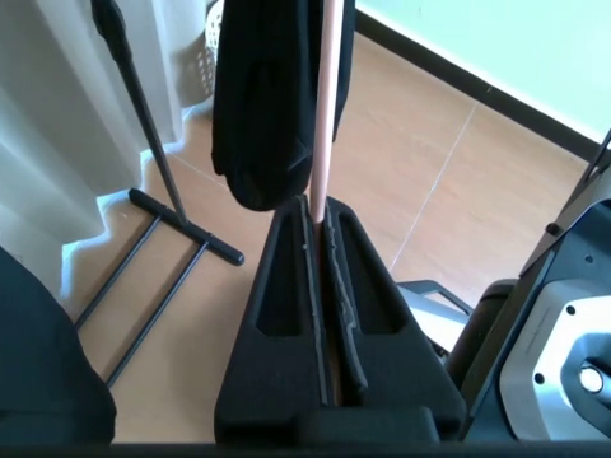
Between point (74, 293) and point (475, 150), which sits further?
point (475, 150)

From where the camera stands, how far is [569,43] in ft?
4.197

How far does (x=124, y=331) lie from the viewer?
1.140 meters

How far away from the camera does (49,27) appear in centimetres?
65.4

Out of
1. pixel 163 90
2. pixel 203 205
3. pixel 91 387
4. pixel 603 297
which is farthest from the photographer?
pixel 203 205

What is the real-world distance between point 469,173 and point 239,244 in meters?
0.812

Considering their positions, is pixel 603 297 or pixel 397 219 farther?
pixel 397 219

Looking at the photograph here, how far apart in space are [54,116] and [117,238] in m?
0.471

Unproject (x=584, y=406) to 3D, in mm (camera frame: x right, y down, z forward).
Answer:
(203, 129, 313)

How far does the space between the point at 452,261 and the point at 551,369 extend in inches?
41.66

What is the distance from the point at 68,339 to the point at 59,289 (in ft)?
2.394

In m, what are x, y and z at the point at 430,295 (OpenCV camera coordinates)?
(0.311, 0.166, 1.061)

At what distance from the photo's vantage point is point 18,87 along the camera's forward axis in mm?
733

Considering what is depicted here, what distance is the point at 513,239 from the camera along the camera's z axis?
4.506ft

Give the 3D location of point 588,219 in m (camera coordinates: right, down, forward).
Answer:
(0.238, -0.008, 0.364)

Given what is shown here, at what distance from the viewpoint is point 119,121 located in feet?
3.614

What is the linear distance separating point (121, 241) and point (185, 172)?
291mm

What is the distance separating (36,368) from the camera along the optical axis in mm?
430

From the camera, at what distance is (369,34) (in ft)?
5.291

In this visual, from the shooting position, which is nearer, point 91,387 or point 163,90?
point 91,387

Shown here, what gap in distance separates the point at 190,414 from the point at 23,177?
71.1 centimetres

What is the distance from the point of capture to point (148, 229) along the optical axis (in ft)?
4.031

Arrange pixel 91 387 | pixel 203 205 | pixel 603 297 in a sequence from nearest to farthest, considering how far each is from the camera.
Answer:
pixel 603 297 < pixel 91 387 < pixel 203 205
